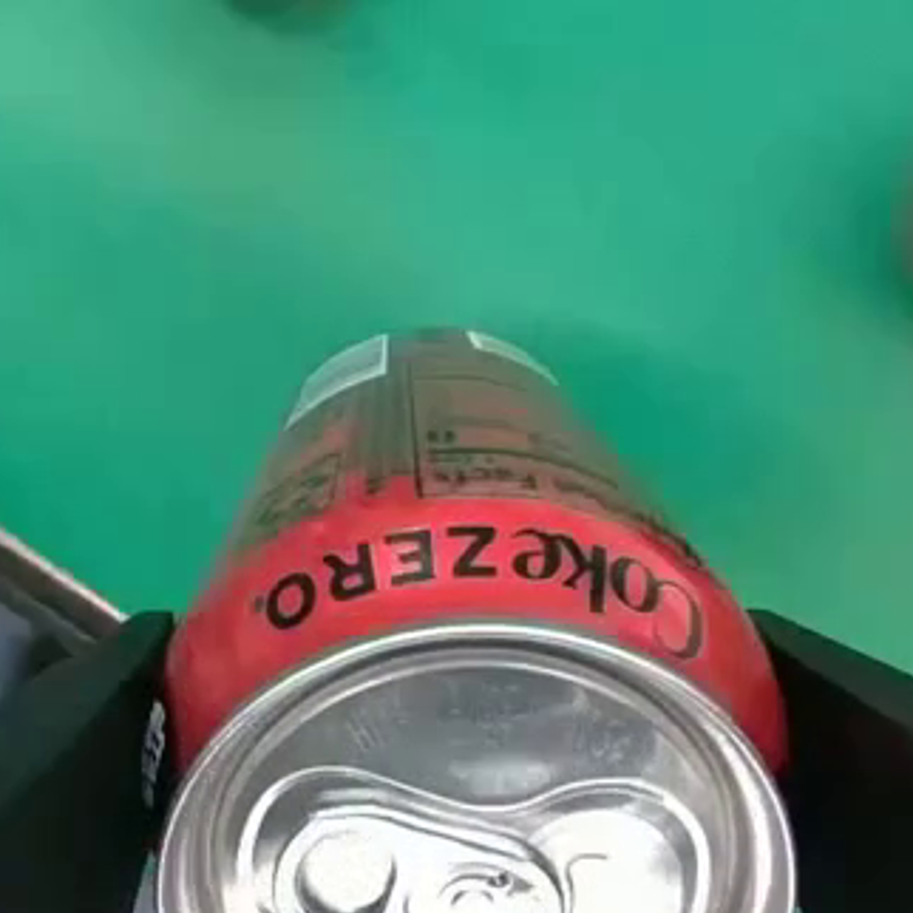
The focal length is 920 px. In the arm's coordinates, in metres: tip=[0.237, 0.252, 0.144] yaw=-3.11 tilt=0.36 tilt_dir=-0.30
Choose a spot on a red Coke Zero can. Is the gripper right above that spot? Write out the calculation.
Red Coke Zero can: at (460, 639)
Going straight down, the gripper lands at: (472, 657)
Error right in the image ~ 0.008 m
Error up in the image ~ 0.017 m
Image right, in the arm's axes = (cos(yaw), sin(yaw)) = (cos(-3.11), sin(-3.11)) = (-1.000, -0.032)
Image up, in the arm's axes = (-sin(yaw), cos(yaw)) = (0.032, -1.000)
Move = error right * image right + error up * image up = 0.008 * (-1.000, -0.032) + 0.017 * (0.032, -1.000) = (-0.007, -0.017) m
Target = tip + move = (0.237, 0.252) + (-0.007, -0.017) = (0.230, 0.235) m
Distance to move = sqrt((-0.007)**2 + (-0.017)**2) = 0.018 m
Lined up (within 0.02 m)? 0.018 < 0.02, so yes
